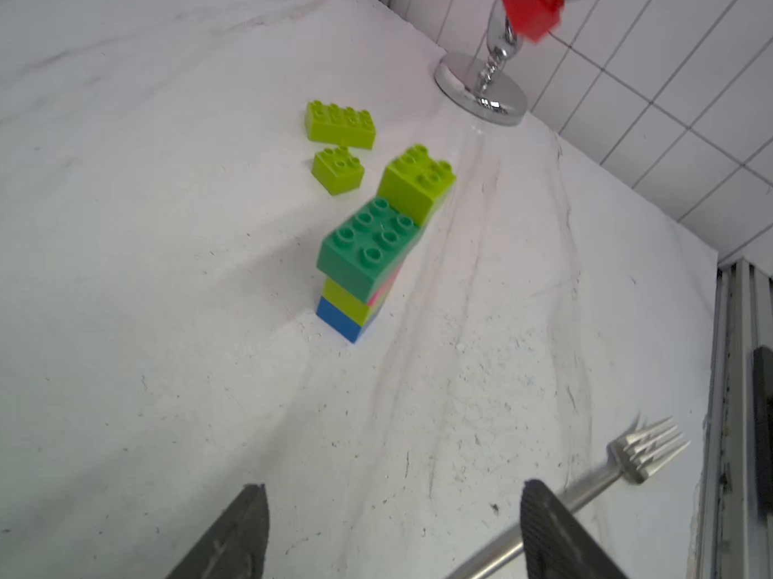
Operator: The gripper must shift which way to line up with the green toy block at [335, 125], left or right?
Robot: My answer: left.
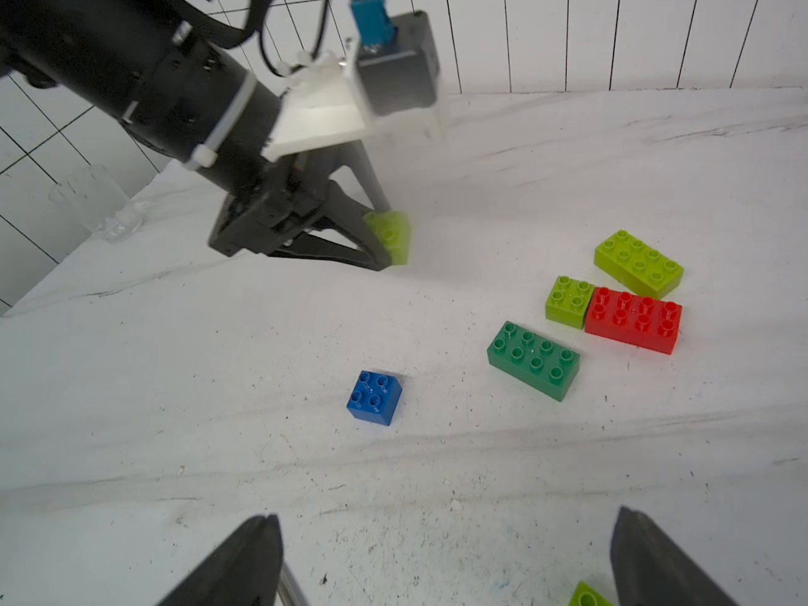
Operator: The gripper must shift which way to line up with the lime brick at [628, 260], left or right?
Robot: My answer: right.
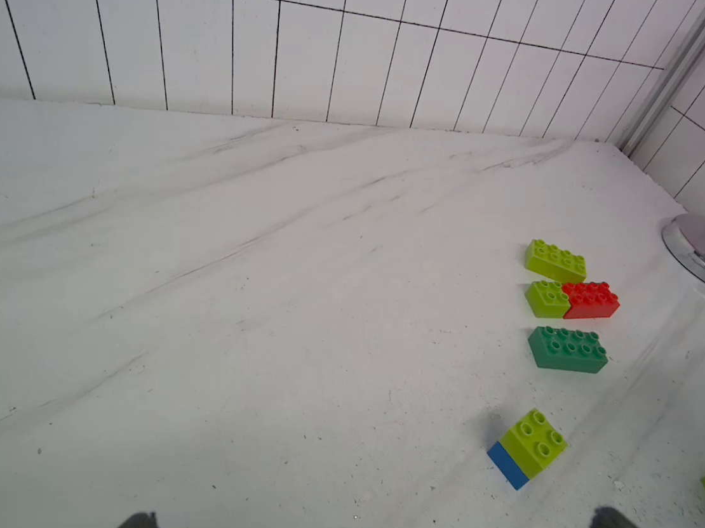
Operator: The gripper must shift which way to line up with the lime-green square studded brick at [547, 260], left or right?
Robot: My answer: right.
